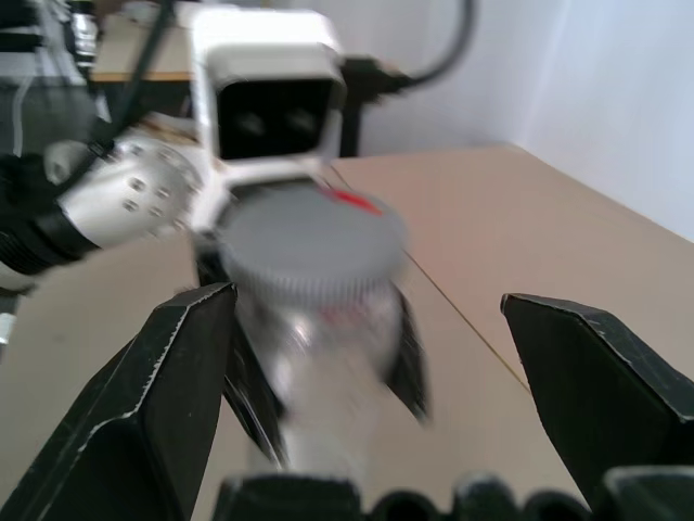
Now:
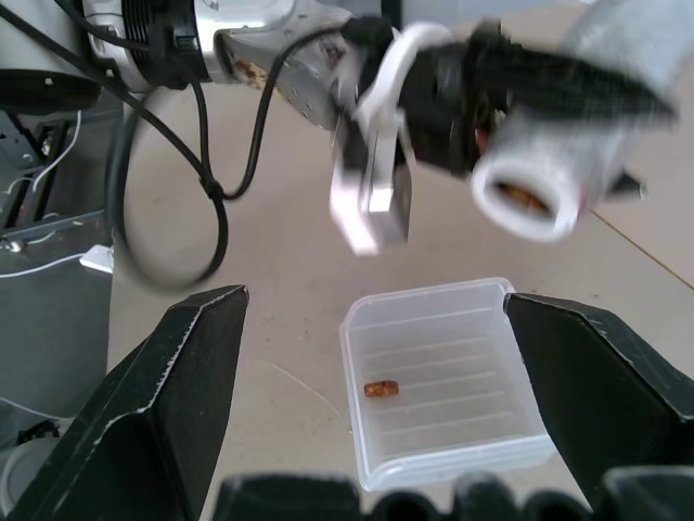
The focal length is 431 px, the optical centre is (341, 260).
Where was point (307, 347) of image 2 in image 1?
out of view
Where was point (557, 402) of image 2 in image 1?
on the gripper
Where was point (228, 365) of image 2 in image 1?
on the gripper
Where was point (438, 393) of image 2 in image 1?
out of view
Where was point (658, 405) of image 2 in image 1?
on the gripper
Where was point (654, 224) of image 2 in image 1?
hidden
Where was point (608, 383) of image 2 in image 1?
on the gripper
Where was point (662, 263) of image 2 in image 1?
hidden
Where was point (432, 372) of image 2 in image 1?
out of view
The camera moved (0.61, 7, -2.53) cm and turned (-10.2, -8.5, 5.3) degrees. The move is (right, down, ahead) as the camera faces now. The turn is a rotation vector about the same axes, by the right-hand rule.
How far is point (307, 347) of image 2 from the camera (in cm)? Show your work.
Same point in image 1: out of view, so can't triangulate
Depth ≈ 29.2 cm
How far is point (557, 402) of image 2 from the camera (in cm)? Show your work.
Same point in image 1: it moves with the camera, so can't triangulate
Depth ≈ 8.1 cm
